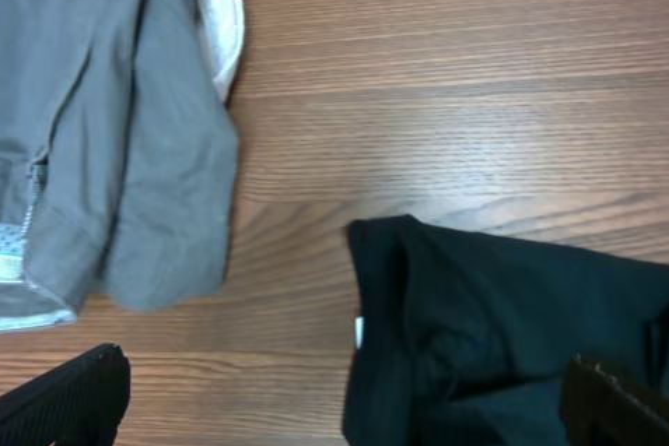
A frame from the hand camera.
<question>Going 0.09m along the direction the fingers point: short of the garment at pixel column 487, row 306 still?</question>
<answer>Yes.</answer>
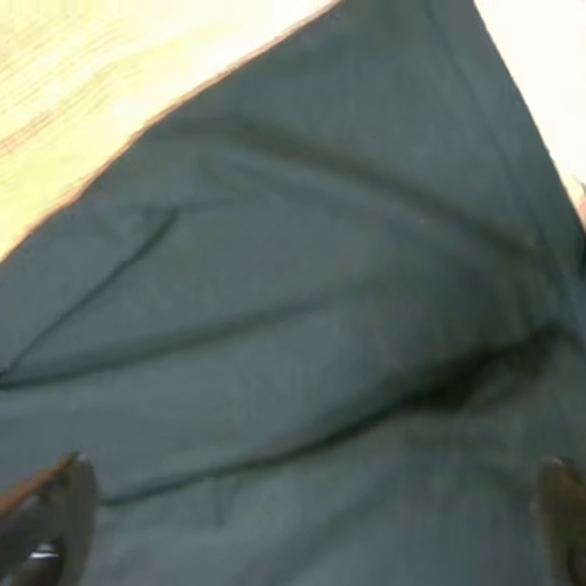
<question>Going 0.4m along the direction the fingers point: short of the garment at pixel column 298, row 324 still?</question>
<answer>No.</answer>
